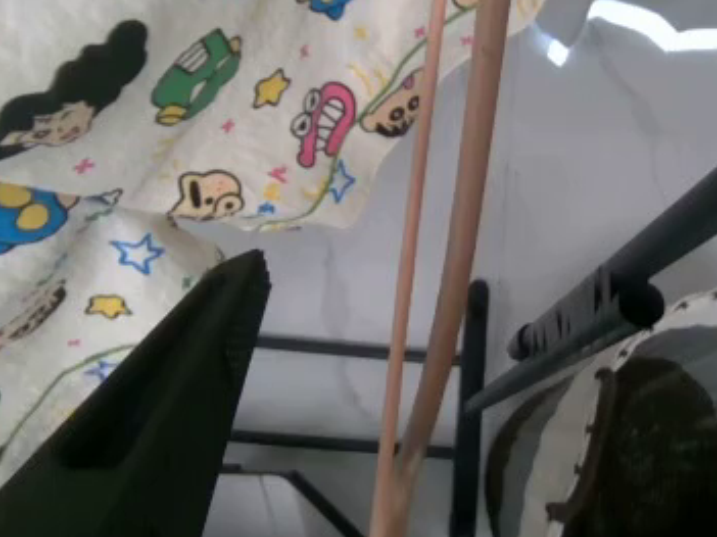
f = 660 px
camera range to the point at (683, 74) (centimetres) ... 119
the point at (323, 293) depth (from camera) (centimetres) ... 112
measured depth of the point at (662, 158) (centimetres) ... 116
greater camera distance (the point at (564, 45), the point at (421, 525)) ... point at (564, 45)
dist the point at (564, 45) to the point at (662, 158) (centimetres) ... 28
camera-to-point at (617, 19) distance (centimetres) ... 119
